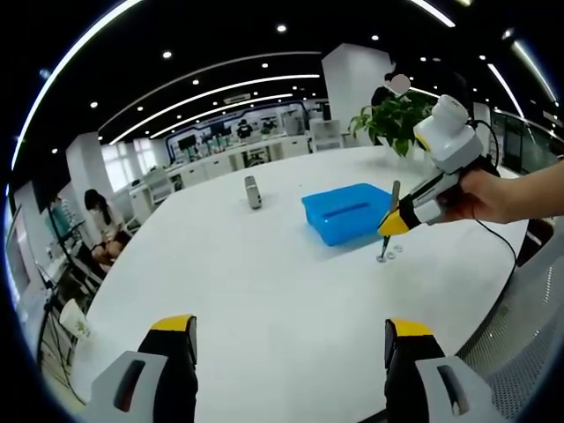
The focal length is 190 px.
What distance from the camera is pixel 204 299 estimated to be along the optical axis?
25.2 centimetres

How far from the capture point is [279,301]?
0.234 m

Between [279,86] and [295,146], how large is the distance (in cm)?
334.5

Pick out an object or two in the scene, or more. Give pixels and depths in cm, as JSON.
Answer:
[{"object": "tweezers", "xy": [395, 199], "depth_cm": 21.5}]

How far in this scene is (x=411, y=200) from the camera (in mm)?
192

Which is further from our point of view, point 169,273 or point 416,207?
point 169,273

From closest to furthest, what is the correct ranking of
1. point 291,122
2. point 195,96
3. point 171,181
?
1. point 171,181
2. point 291,122
3. point 195,96

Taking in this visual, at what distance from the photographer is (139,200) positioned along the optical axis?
2.146 meters

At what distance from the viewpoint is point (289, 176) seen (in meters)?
0.716

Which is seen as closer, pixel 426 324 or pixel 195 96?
pixel 426 324

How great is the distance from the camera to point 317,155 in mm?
1022

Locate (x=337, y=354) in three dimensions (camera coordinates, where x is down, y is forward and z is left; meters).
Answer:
(0.130, 0.159, -0.047)

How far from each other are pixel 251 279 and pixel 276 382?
164mm

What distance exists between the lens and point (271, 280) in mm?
269

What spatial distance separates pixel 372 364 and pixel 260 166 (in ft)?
3.447

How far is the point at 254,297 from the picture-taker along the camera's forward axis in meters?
0.246

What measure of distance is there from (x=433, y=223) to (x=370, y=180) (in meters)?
0.425

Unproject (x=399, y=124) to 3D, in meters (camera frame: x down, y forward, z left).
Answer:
(-0.353, 0.478, -0.359)
